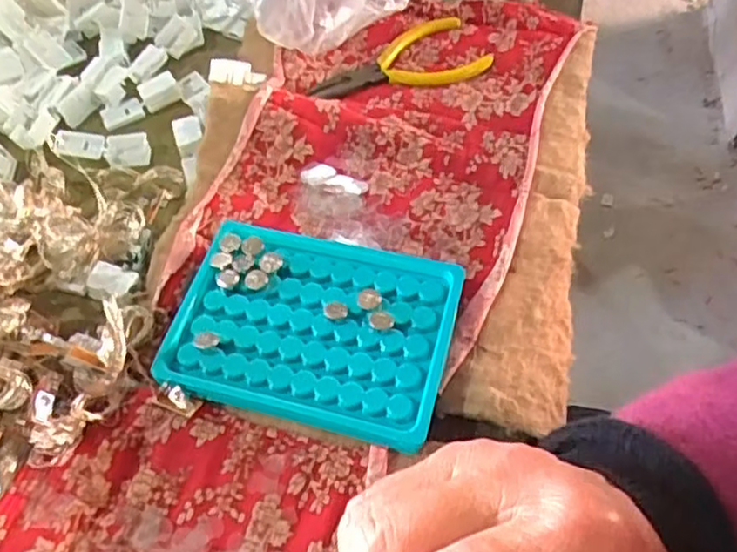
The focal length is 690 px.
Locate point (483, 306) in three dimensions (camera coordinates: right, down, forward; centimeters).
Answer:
(5.9, 1.6, 35.5)

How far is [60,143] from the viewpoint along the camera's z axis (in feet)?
1.430

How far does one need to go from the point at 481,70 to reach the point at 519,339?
0.205 m

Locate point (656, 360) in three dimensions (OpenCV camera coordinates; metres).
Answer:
(0.470, 0.139, 1.133)

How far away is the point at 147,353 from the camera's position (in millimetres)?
350

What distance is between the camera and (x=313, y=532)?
30.2 cm

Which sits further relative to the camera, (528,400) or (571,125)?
(571,125)

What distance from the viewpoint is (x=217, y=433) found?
0.329 meters

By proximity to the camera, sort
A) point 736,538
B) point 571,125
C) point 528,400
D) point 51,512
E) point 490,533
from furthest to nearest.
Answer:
1. point 571,125
2. point 528,400
3. point 51,512
4. point 736,538
5. point 490,533

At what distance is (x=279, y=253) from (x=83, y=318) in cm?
11.6

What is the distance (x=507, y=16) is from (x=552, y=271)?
0.214m

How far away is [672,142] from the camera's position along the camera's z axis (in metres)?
1.378

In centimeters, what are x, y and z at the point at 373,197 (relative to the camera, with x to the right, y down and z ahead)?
(0.3, -4.6, 40.6)

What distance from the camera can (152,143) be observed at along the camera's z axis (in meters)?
0.450

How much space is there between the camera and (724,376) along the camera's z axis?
0.956ft

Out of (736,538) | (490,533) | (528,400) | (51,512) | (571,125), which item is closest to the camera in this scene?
(490,533)

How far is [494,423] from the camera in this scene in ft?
1.064

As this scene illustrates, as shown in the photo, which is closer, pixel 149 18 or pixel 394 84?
pixel 394 84

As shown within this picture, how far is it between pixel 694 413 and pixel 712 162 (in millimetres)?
1242

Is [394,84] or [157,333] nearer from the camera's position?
[157,333]

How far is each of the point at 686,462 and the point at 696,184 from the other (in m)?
1.221

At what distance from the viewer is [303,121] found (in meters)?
0.423

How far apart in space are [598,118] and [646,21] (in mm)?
390
